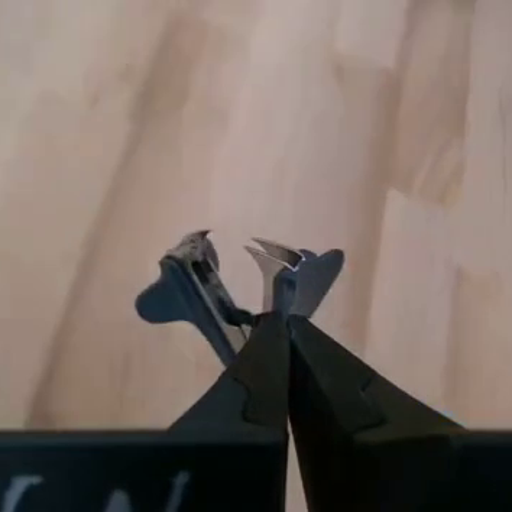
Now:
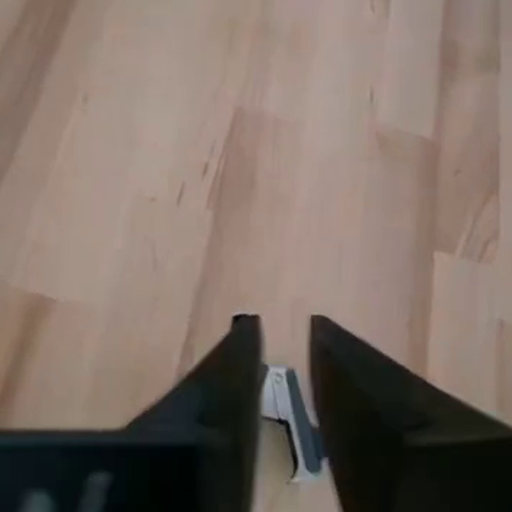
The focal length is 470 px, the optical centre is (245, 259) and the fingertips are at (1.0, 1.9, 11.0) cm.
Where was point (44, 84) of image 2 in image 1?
out of view
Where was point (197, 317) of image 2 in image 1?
[103, 228]
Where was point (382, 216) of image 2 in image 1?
[331, 144]
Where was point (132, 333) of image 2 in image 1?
[20, 241]
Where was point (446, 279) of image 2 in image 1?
[399, 219]
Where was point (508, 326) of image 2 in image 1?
[466, 274]
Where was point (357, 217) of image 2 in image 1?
[303, 142]
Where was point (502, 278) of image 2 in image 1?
[463, 224]
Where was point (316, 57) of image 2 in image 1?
out of view
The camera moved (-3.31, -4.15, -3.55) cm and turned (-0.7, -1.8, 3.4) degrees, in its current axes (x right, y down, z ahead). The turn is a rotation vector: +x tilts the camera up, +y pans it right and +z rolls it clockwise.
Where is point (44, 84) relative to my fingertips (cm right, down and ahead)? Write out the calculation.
Same point in image 1: out of view, so can't triangulate
Depth by eye: about 26.3 cm
Right of the camera: about -11.4 cm
Down from the camera: about -9.9 cm
Offset = (right, down, depth) - fingertips = (-11.4, -9.9, 26.3) - (1.0, 1.9, 11.0) = (-12.4, -11.8, 15.3) cm
Between the fingers? no
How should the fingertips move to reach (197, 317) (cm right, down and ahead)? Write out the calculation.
Same point in image 1: (103, 228)
Lens distortion: small
With the camera's turn undone = (103, 228) rotated by (0.7, 1.8, -3.4) degrees = (117, 231)
Disparity in y = 231 - 317 = -86 px
Pixels from centre = 231 - 259 = -28 px
Depth = (focal length * move down - pixels from centre * move ahead) / disparity = (470 * (-4.15) - (-28) * (-3.55)) / (-86) = (-1950.5 - 99.4) / (-86) = -2049.9 / (-86) = 23.8 cm
Right of the camera = (x - centre x) * depth / focal length = (197 - 245) * 23.8 / 470 = -2.4 cm
Down from the camera = (y - centre y) * depth / focal length = (317 - 259) * 23.8 / 470 = 2.9 cm
Offset = (right, down, depth) - fingertips = (-2.4, 2.9, 23.8) - (1.0, 1.9, 11.0) = (-3.4, 1.0, 12.8) cm
Between the fingers? no
